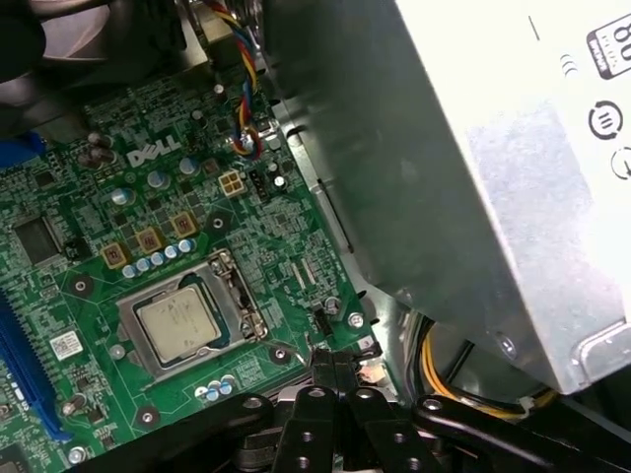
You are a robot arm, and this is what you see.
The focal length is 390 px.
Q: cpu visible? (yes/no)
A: yes
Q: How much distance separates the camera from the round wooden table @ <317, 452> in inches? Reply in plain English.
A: I don't see the round wooden table anywhere in the frame.
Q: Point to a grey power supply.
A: <472, 176>
